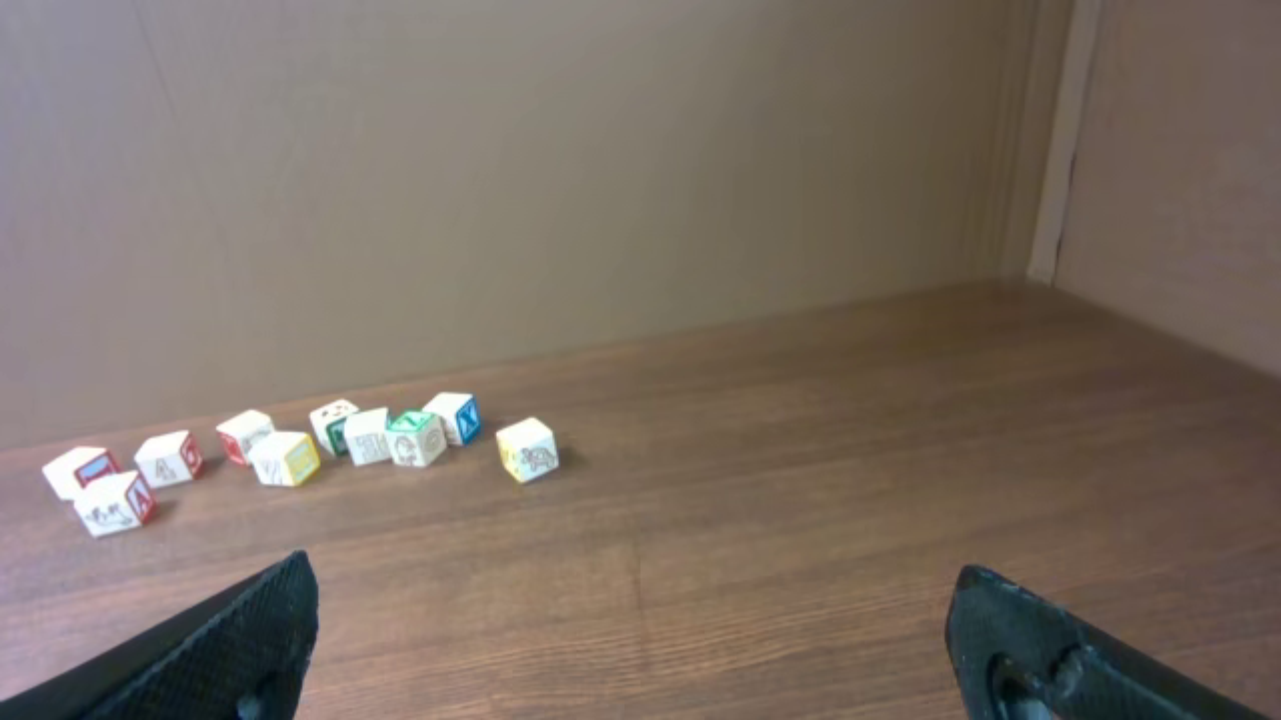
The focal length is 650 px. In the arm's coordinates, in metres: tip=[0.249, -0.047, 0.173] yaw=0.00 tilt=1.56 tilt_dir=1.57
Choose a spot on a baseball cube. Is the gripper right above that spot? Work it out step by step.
Baseball cube: pixel (527, 441)
Going straight down, the gripper lands: below the image
Offset right in the image: about -0.091 m
Offset up in the image: about 0.303 m
Image right, in the arm's axes = (cos(yaw), sin(yaw)) = (cos(0.00), sin(0.00)) = (1.000, 0.000)
Image up, in the arm's axes = (-sin(yaw), cos(yaw)) = (0.000, 1.000)
Move = offset right * image right + offset up * image up = -0.091 * (1.000, 0.000) + 0.303 * (0.000, 1.000) = (-0.091, 0.303) m
Target = tip + move = (0.249, -0.047) + (-0.091, 0.303) = (0.158, 0.256) m
Distance to move = sqrt((-0.091)^2 + 0.303^2) = 0.316 m
Lined up (within 0.02 m)? 0.316 >= 0.02, so no
